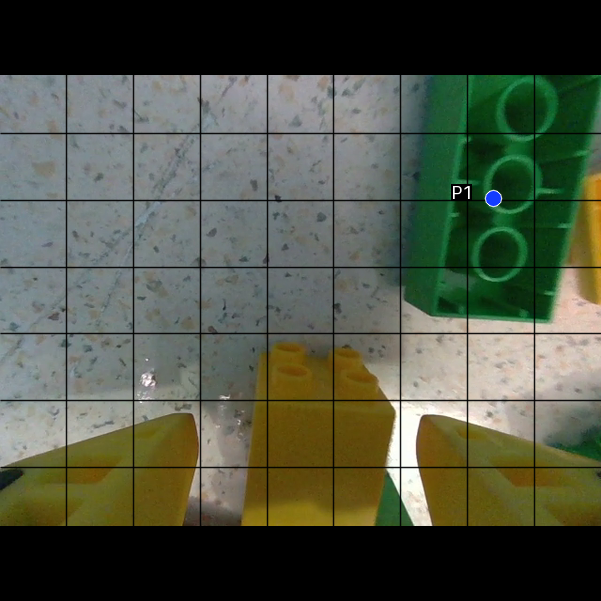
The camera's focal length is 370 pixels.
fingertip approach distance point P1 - 2.8 cm
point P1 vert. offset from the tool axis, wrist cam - up 5.4 cm
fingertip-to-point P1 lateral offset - right 4.8 cm
